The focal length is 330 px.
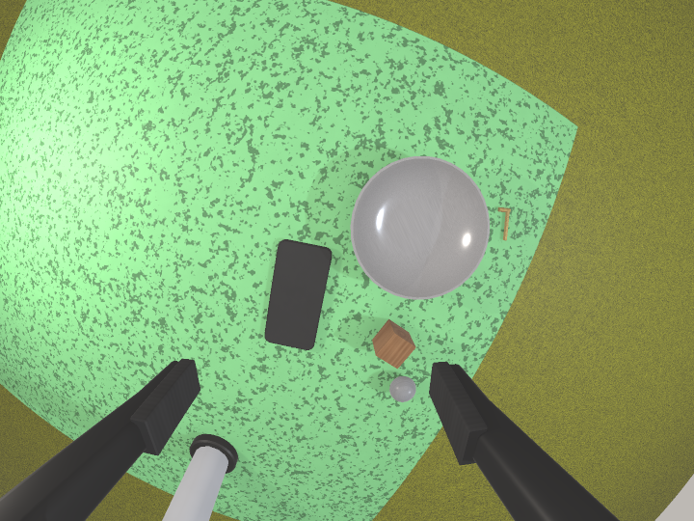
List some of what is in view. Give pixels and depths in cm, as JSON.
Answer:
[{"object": "block", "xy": [393, 343], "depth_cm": 42.1}, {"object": "phone", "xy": [297, 293], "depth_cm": 44.7}, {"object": "ball", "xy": [402, 389], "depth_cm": 45.1}, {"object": "hex key", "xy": [506, 220], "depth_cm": 43.7}, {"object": "bowl", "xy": [419, 228], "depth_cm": 43.8}]

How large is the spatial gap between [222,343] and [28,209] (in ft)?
1.502

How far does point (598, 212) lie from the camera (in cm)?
107.0

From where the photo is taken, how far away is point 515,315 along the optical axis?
44.93 inches

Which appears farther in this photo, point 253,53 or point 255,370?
point 255,370

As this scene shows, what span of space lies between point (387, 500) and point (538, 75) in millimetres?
1380

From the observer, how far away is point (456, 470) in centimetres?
129.8

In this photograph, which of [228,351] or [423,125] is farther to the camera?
[228,351]

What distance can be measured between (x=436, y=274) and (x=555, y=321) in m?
1.047

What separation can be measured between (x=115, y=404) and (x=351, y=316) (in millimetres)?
492

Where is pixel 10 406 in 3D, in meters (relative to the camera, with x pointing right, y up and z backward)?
(-2.169, -0.940, -1.212)

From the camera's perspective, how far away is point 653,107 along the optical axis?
975 millimetres

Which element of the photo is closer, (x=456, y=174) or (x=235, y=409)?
(x=456, y=174)

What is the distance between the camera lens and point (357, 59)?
1.289 ft

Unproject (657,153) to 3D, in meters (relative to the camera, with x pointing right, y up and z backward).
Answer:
(1.445, 0.495, -1.020)

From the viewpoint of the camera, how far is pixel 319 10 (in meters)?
0.375

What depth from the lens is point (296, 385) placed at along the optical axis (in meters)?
0.485

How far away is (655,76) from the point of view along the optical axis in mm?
941
